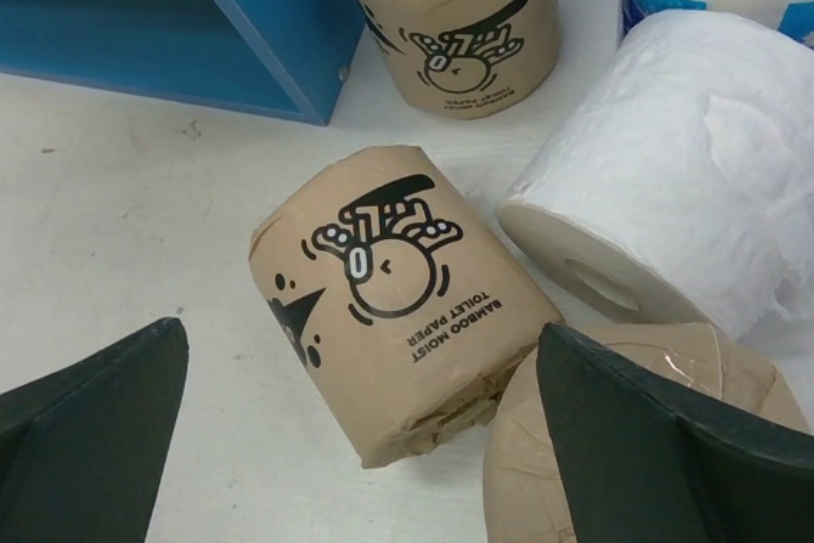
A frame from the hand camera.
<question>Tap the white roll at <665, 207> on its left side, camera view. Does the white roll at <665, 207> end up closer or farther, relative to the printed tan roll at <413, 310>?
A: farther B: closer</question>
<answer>A</answer>
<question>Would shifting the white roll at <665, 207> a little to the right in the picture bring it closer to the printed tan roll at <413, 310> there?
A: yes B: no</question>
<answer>B</answer>
